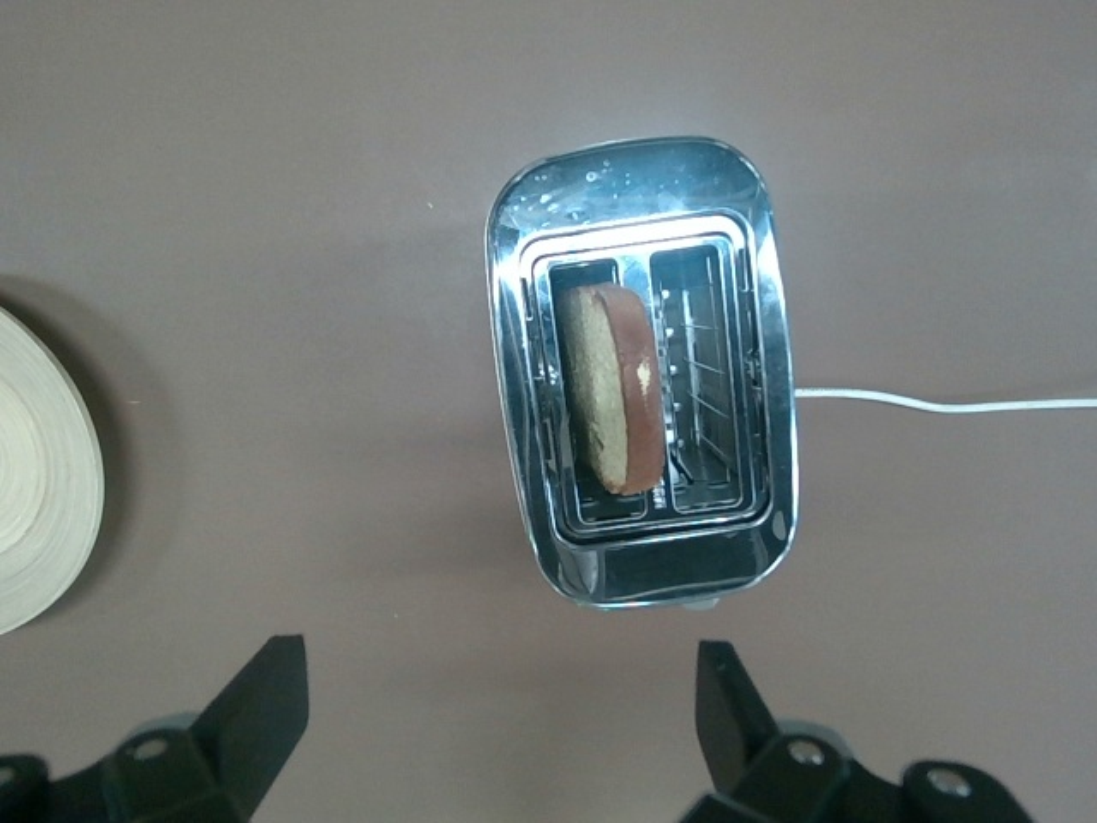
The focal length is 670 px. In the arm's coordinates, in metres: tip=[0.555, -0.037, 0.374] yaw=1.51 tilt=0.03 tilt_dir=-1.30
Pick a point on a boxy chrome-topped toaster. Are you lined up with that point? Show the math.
Boxy chrome-topped toaster: at (660, 218)
Going straight down, the gripper lands at: (539, 478)
Offset right in the picture ≈ 0.063 m
Offset up in the picture ≈ 0.135 m
Picture right, in the arm's axes = (cos(yaw), sin(yaw)) = (cos(1.51), sin(1.51)) = (0.061, 0.998)
Picture up, in the arm's axes = (-sin(yaw), cos(yaw)) = (-0.998, 0.061)
Move = offset right × picture right + offset up × picture up = 0.063 × (0.061, 0.998) + 0.135 × (-0.998, 0.061) = (-0.131, 0.071) m
Target = tip + move = (0.555, -0.037) + (-0.131, 0.071) = (0.424, 0.034) m
Distance to move = √((-0.131)² + 0.071²) = 0.149 m
Lined up (within 0.02 m)? 0.149 ≥ 0.02, so no
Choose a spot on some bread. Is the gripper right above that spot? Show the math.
Bread: at (611, 360)
Going straight down, the gripper lands at: (539, 478)
Offset right in the picture ≈ 0.035 m
Offset up in the picture ≈ 0.065 m
Picture right, in the arm's axes = (cos(yaw), sin(yaw)) = (cos(1.51), sin(1.51)) = (0.061, 0.998)
Picture up, in the arm's axes = (-sin(yaw), cos(yaw)) = (-0.998, 0.061)
Move = offset right × picture right + offset up × picture up = 0.035 × (0.061, 0.998) + 0.065 × (-0.998, 0.061) = (-0.063, 0.039) m
Target = tip + move = (0.555, -0.037) + (-0.063, 0.039) = (0.492, 0.002) m
Distance to move = √((-0.063)² + 0.039²) = 0.074 m
Lined up (within 0.02 m)? 0.074 ≥ 0.02, so no
